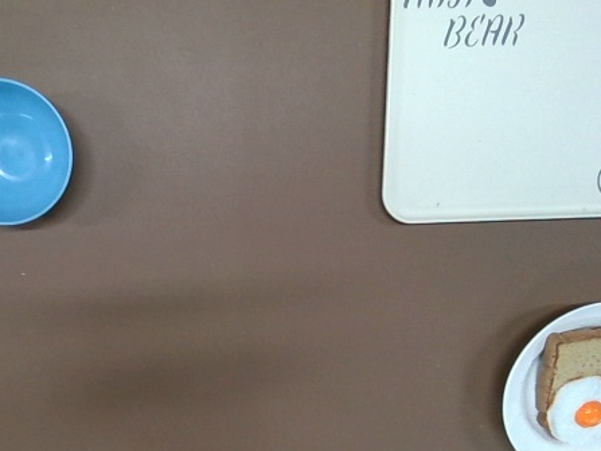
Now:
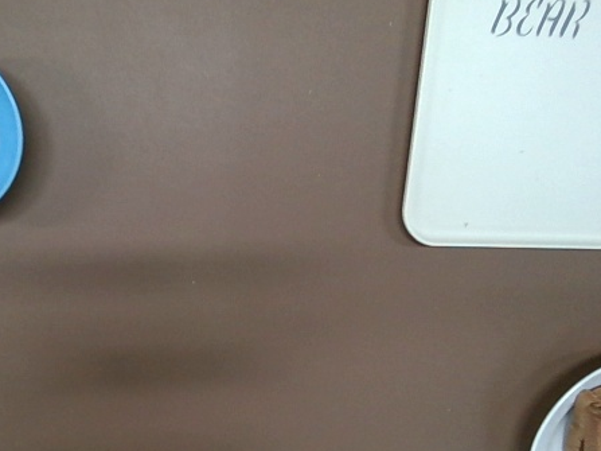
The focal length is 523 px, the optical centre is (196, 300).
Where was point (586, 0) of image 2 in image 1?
[521, 15]
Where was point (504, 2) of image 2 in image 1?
[452, 20]
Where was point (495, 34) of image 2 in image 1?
[447, 46]
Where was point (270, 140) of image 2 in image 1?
[268, 144]
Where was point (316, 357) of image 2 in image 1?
[319, 324]
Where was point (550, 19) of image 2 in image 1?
[492, 32]
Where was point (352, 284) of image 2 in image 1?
[345, 260]
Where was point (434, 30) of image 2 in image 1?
[396, 47]
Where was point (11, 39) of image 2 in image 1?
[58, 79]
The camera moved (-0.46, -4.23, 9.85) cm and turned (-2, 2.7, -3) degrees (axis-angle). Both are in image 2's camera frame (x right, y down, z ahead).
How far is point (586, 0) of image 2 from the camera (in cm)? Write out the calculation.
Same point in image 1: (521, 15)
Lens distortion: small
Corrected for the turn = (521, 15) rotated by (2, -2.7, 3) degrees = (508, 16)
Parallax in x = 508 - 586 = -78 px
Pixels from centre = 508 - 196 = 312 px
Depth = (focal length × move right - pixels from centre × move ahead) / parallax = (523 × (-0.46) - 312 × 9.85) / (-78) = (-240.58 - 3073.2) / (-78) = -3313.78 / (-78) = 42.5 cm
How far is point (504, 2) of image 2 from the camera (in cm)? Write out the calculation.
Same point in image 1: (452, 20)
Lens distortion: small
Corrected for the turn = (452, 20) rotated by (2, -2.7, 3) degrees = (441, 16)
Parallax in x = 441 - 504 = -63 px
Pixels from centre = 441 - 196 = 245 px
Depth = (focal length × move right - pixels from centre × move ahead) / parallax = (523 × (-0.46) - 245 × 9.85) / (-63) = (-240.58 - 2413.25) / (-63) = -2653.83 / (-63) = 42.1 cm
